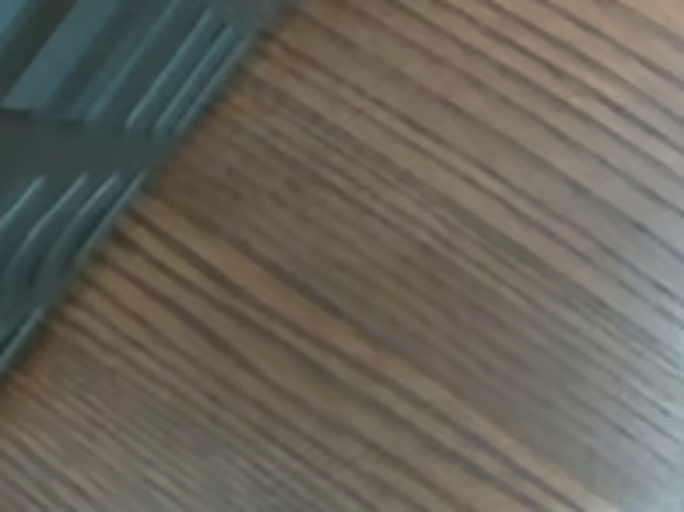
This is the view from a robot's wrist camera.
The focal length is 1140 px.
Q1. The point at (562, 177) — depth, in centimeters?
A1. 28.0

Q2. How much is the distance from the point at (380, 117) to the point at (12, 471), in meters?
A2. 0.129

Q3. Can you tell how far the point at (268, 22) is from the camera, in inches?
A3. 11.4

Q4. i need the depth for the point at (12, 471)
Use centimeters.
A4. 30.2

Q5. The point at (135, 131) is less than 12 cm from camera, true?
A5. No.

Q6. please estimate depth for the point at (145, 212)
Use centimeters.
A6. 29.6

